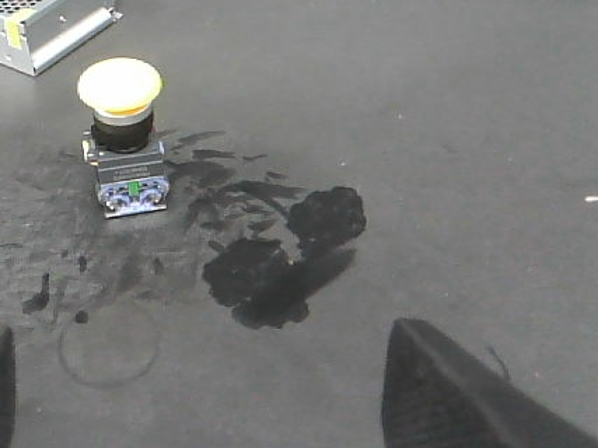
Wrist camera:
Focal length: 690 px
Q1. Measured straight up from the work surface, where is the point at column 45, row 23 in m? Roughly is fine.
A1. 0.03

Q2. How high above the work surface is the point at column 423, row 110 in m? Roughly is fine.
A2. 0.00

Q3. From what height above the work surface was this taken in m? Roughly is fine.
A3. 0.25

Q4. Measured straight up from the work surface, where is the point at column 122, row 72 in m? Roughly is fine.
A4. 0.08

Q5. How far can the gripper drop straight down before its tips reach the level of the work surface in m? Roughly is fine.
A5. 0.15

